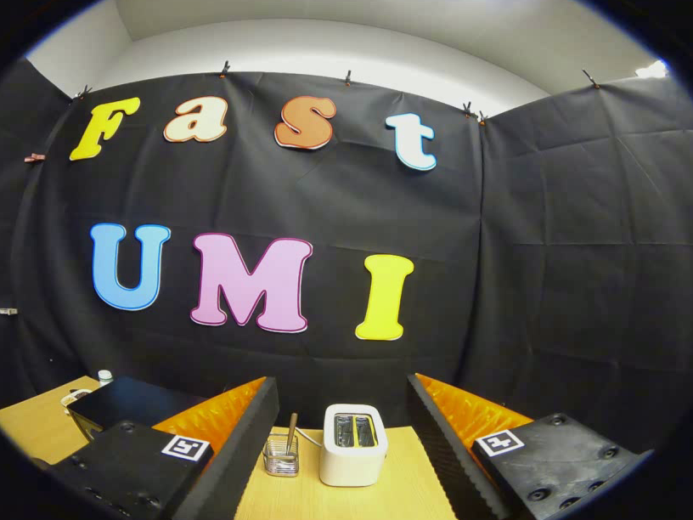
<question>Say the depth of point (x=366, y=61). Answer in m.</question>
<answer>0.920 m</answer>
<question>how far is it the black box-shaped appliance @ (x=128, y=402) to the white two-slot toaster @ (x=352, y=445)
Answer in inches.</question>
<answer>19.1 in</answer>
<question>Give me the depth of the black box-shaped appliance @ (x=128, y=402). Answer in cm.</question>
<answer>37.6 cm</answer>
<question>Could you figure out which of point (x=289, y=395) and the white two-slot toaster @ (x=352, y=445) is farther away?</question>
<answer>point (x=289, y=395)</answer>
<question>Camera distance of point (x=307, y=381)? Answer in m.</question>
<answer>0.833 m</answer>
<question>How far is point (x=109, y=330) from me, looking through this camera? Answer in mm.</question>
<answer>672 mm</answer>
